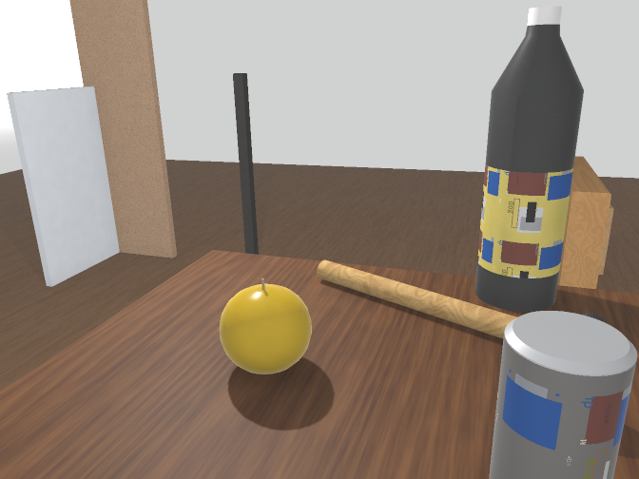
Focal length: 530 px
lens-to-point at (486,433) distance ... 397 mm
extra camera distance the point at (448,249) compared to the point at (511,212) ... 2303 mm
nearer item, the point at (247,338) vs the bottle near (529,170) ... the point at (247,338)
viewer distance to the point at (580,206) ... 1640 mm
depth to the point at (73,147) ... 2532 mm
